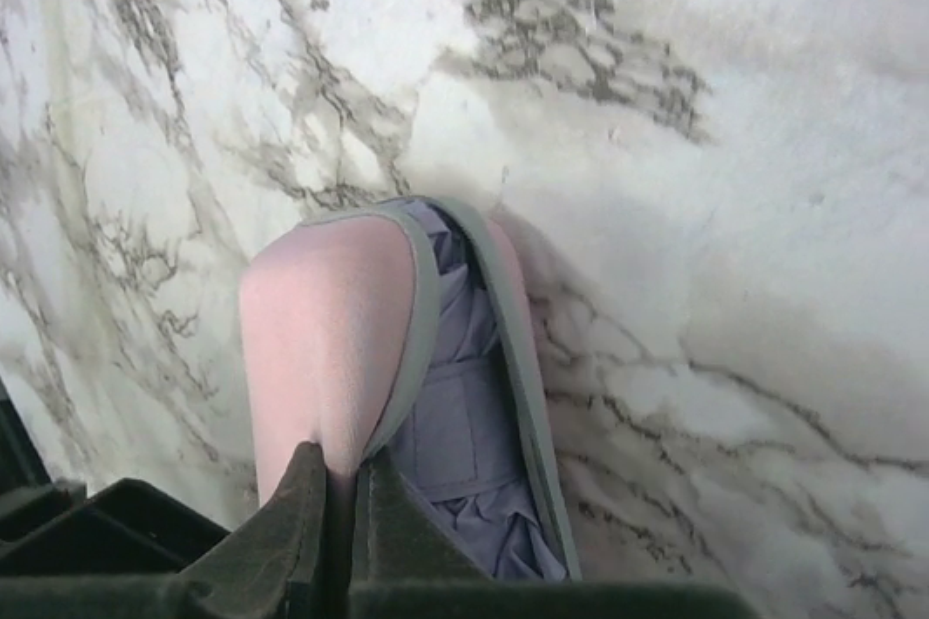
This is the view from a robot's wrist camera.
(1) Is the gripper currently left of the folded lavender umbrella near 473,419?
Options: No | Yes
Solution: Yes
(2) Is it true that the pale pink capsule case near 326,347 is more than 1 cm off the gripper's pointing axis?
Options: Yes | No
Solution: Yes
